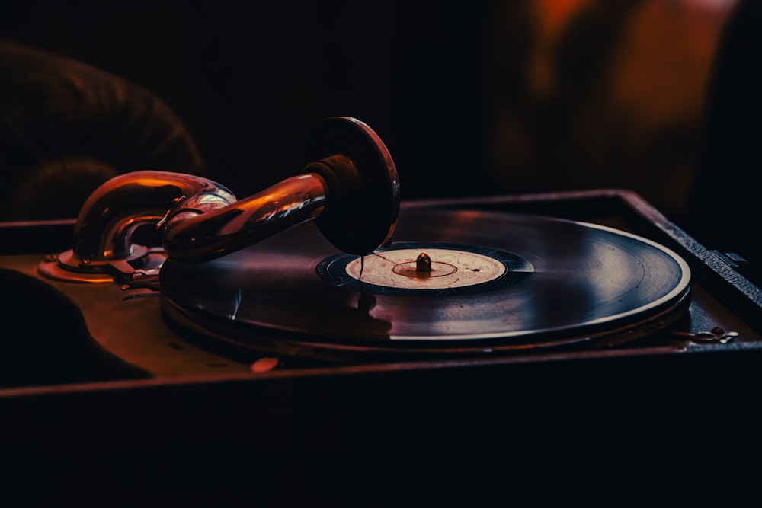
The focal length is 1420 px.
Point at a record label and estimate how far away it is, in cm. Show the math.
Position in the image: (426, 269)
Endpoints: (316, 269), (531, 268)
Apparent size = sqrt((531 - 316)**2 + (269 - 268)**2) = 215 px
Actual size ~ 10.7 cm
Distance = focal length * actual size / apparent size = 1420 * 10.7 / 215 = 70.7 cm
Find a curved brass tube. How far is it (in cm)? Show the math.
Position in the image: (252, 217)
Endpoints: (60, 257), (395, 177)
Apparent size = sqrt((395 - 60)**2 + (257 - 177)**2) = 344 px
Actual size ~ 16.0 cm
Distance = focal length * actual size / apparent size = 1420 * 16.0 / 344 = 66.0 cm
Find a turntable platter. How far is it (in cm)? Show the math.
Position in the image: (431, 289)
Endpoints: (164, 301), (686, 278)
Apparent size = sqrt((686 - 164)**2 + (301 - 278)**2) = 523 px
Actual size ~ 24.2 cm
Distance = focal length * actual size / apparent size = 1420 * 24.2 / 523 = 65.7 cm
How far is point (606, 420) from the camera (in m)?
0.56
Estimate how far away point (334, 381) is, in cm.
54.5
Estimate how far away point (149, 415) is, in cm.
54.2
